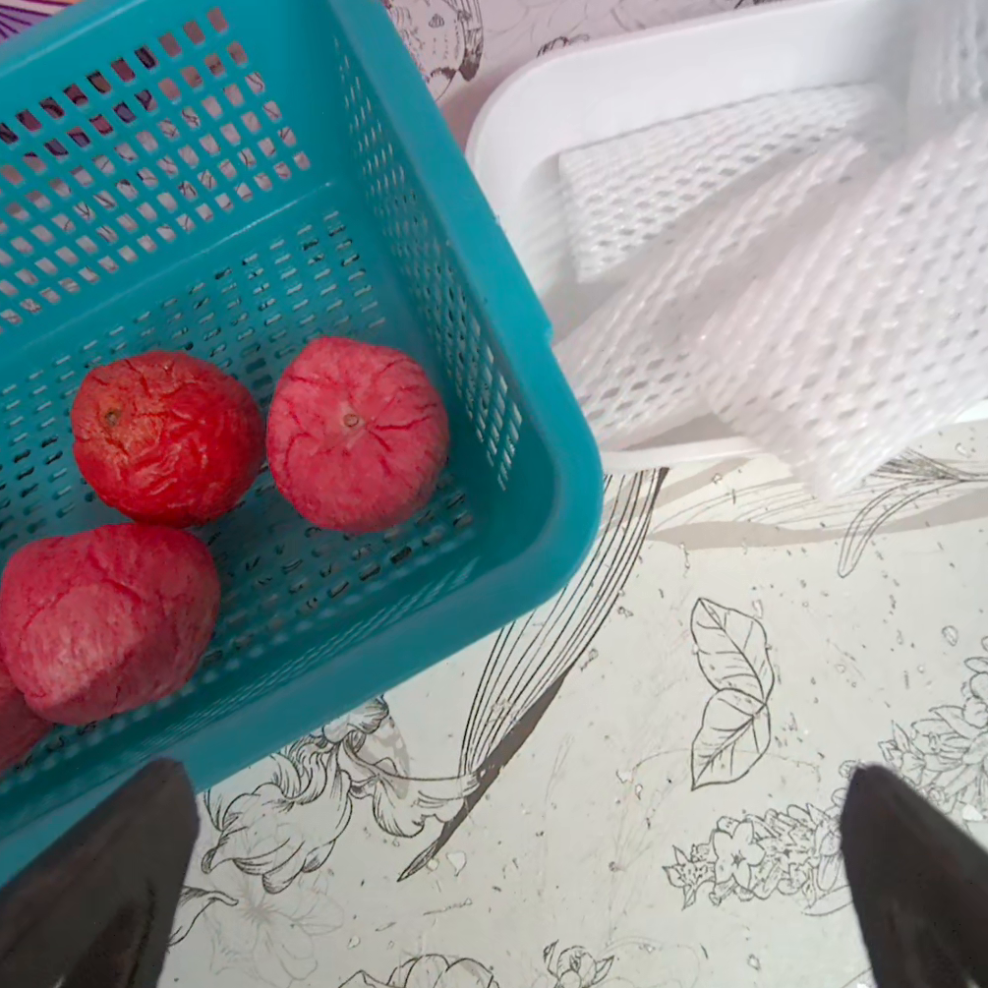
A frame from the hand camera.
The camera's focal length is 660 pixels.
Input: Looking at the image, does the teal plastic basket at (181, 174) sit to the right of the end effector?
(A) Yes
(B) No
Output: B
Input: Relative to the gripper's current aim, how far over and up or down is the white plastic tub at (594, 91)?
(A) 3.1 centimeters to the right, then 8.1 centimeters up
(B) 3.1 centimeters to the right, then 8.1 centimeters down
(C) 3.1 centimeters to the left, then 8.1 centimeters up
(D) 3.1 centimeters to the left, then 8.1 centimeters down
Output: A
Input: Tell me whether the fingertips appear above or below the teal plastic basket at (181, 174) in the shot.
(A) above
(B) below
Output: B
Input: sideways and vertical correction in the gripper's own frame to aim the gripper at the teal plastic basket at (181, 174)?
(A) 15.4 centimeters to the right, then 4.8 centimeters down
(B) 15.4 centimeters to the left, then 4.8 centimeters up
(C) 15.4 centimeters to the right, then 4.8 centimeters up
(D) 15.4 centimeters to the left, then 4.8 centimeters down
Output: B
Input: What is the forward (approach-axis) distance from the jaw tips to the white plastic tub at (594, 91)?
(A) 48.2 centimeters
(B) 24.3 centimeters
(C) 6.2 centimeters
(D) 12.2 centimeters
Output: B
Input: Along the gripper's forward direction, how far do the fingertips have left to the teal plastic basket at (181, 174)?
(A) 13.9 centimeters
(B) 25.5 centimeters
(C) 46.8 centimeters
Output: B
